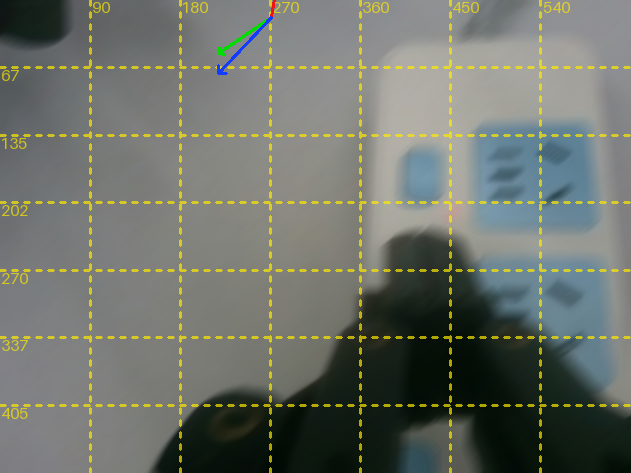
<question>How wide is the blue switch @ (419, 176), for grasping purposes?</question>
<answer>Approximately 1.1 centimetres</answer>
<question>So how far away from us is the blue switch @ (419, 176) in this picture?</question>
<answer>Approximately 12.9 centimetres</answer>
